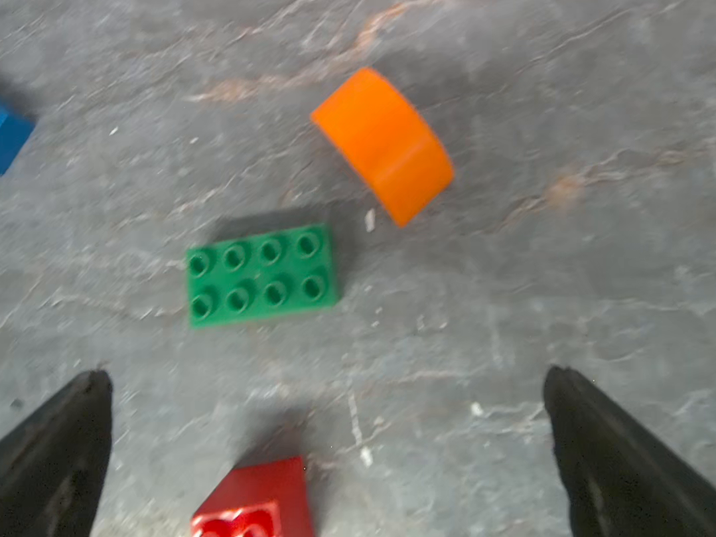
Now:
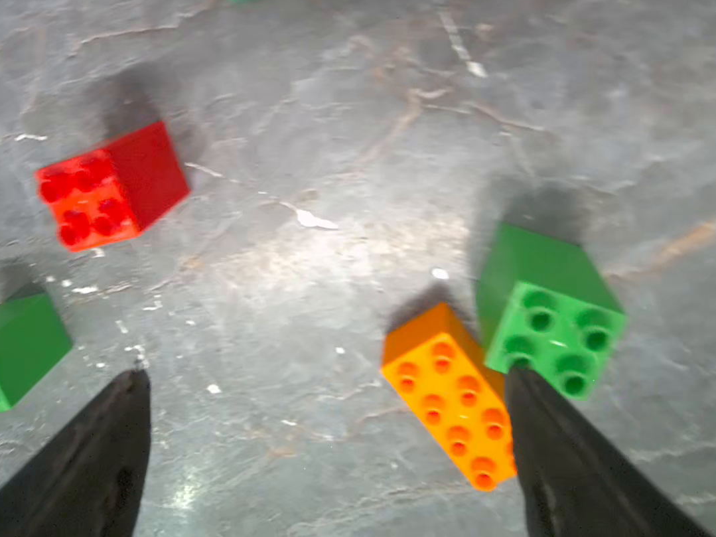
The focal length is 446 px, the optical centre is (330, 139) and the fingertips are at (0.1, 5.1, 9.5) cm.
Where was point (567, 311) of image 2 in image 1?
out of view
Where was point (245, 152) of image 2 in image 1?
[153, 453]
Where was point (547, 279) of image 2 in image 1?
out of view
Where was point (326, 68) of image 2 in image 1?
[247, 403]
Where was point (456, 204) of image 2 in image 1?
out of view
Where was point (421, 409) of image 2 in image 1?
out of view
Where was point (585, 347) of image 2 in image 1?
out of view
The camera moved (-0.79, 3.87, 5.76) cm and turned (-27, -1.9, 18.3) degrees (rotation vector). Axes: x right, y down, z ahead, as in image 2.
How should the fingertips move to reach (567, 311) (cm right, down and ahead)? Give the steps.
Match in image 1: out of view, so can't triangulate
Depth by eye: about 13.5 cm
Right of the camera: about 7.2 cm
Down from the camera: about 4.9 cm
Offset = (right, down, depth) - fingertips = (7.2, 4.9, 13.5) - (0.1, 5.1, 9.5) = (7.1, -0.2, 4.0) cm
Between the fingers? no
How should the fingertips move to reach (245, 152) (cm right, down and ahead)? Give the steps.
Match in image 1: (153, 453)
Lens distortion: small, but non-square pixels can throw off triangulation
Depth by eye: about 18.4 cm
Right of the camera = (x - centre x) * depth / focal length = (245 - 330) * 18.4 / 446 = -3.5 cm
Down from the camera = (y - centre y) * depth / focal length = (152 - 139) * 18.4 / 446 = 0.5 cm
Offset = (right, down, depth) - fingertips = (-3.5, 0.5, 18.4) - (0.1, 5.1, 9.5) = (-3.6, -4.6, 8.9) cm
Between the fingers? no
